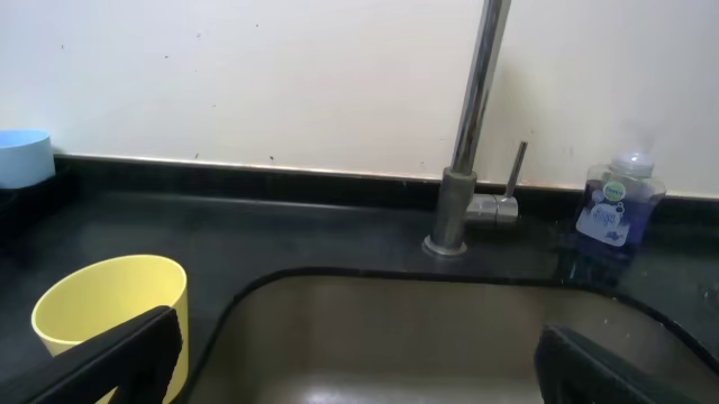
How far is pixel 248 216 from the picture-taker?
1.510 ft

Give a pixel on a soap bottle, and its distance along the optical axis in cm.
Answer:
(617, 208), 42.9 cm

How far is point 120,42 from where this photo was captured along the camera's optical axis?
418 mm

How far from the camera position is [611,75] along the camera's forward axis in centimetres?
44.6

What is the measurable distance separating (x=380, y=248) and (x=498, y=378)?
0.217 m

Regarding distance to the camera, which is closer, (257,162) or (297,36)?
(297,36)

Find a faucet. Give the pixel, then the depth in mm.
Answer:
[478, 124], 364 mm

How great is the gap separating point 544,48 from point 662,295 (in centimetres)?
30.1

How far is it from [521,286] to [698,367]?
15.4 cm

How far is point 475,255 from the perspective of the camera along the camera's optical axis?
42.3cm

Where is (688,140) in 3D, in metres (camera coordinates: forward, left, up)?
(0.485, -0.438, 0.086)

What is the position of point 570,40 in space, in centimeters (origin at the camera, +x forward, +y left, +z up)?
(42.7, -24.8, 19.3)

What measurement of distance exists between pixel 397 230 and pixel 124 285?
0.296 metres

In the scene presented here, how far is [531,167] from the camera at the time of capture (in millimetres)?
498

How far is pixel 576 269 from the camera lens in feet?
1.363

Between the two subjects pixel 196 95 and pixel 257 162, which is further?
pixel 257 162

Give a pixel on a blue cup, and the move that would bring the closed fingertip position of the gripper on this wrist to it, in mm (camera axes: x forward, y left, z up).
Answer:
(23, 156), offset (303, 368, 88)

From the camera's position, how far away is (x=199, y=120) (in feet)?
1.511

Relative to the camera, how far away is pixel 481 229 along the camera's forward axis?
47.4 centimetres
